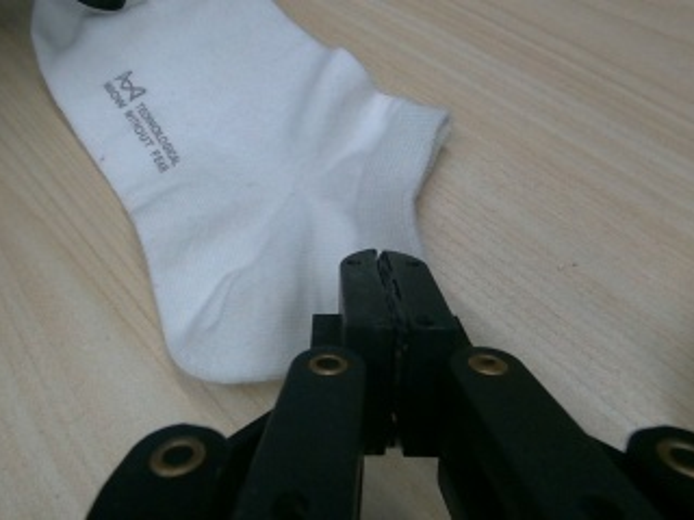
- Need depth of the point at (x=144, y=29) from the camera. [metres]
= 0.161
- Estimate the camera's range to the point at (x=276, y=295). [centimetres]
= 9.7
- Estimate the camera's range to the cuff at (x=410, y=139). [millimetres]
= 118
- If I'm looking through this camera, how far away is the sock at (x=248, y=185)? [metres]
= 0.118
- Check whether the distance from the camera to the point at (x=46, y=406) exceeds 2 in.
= yes
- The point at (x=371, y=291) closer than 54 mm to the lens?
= no
